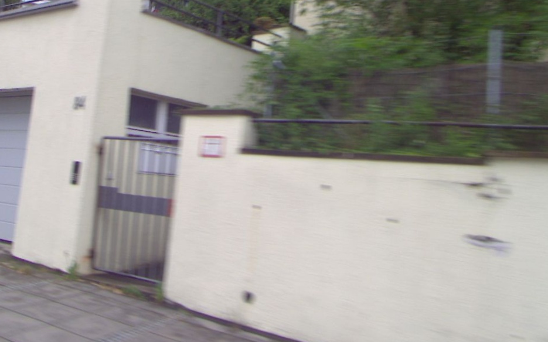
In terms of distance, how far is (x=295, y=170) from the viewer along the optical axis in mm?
5204

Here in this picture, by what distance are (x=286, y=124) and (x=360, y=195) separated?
1005mm

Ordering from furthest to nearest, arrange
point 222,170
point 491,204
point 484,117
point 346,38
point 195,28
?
point 195,28 → point 346,38 → point 222,170 → point 484,117 → point 491,204

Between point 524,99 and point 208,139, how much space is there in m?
2.70

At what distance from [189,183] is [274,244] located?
108cm

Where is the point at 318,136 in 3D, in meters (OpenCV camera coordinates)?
(0.40, -0.31, 5.54)

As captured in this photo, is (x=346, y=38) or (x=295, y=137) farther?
(x=346, y=38)

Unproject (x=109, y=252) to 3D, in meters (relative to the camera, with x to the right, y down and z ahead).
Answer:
(-1.92, 0.92, 6.58)

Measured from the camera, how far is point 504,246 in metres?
4.55

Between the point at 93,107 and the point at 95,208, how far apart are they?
1.12 meters

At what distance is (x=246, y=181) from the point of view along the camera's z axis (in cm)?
539

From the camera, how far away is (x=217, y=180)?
5.53 meters

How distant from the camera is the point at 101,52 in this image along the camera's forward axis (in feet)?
21.0

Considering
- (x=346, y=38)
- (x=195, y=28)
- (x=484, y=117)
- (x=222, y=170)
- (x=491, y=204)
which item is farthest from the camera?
(x=195, y=28)

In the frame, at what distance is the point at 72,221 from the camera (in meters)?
6.29

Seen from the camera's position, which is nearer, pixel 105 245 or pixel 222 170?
pixel 222 170

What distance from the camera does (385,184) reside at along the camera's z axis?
4.92 meters

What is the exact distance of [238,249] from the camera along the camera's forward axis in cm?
533

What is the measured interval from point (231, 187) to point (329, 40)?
8.65 feet

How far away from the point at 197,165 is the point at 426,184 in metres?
2.11

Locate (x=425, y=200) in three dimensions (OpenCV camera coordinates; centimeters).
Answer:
(116, 22, 480)

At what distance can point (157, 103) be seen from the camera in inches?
289
